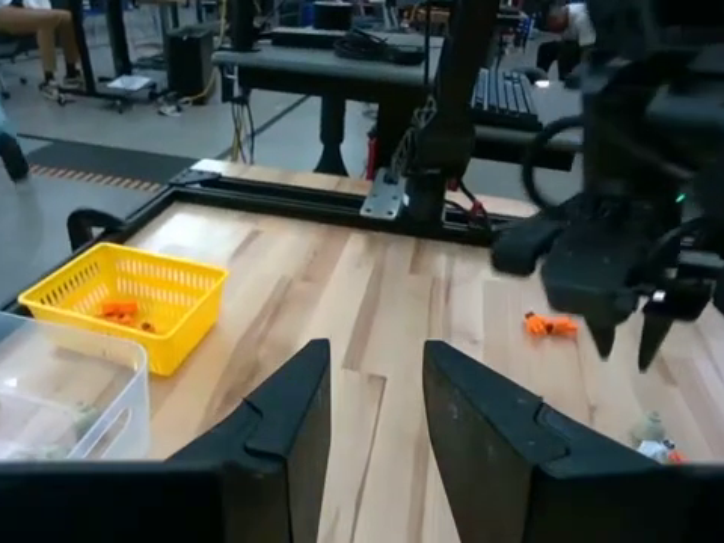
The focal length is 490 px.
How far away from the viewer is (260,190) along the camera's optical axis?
73.7 centimetres

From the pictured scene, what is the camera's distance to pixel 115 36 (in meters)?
4.165

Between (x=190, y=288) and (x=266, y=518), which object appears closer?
(x=266, y=518)

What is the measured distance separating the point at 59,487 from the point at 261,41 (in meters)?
1.195

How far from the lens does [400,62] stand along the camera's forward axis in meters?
0.983

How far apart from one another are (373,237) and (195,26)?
176.31 inches

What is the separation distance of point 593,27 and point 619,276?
0.146 meters

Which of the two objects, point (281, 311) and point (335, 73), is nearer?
point (281, 311)

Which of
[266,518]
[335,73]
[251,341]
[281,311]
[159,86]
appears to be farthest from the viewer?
[159,86]

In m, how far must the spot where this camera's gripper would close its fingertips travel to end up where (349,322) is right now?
0.399

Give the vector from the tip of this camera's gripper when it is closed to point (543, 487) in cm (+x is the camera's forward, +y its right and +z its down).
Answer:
(-5.2, 1.7, 0.5)

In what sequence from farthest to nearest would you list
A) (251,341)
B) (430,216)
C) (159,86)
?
(159,86) > (430,216) > (251,341)

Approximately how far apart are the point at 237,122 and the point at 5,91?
14.685 feet

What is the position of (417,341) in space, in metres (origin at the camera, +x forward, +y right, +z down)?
(0.490, 0.054, 0.070)

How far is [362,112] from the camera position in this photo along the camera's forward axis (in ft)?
11.806

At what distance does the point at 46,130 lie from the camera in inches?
138.06

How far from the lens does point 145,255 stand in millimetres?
486

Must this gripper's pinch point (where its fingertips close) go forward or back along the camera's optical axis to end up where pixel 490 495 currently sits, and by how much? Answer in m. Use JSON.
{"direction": "back", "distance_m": 0.037}

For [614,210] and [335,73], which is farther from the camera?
[335,73]

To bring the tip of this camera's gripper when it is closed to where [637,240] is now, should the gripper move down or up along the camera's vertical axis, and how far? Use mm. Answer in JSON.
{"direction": "up", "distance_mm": 38}

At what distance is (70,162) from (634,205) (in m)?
3.511

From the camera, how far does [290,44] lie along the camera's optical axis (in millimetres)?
1088

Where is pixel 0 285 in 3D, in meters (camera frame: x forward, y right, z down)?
(1.914, -1.489, 0.059)

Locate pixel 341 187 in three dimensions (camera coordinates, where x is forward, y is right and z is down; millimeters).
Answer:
(776, -33, -132)

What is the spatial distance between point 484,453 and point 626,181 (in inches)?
10.91

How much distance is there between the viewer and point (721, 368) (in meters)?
0.493

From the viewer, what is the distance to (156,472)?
34mm
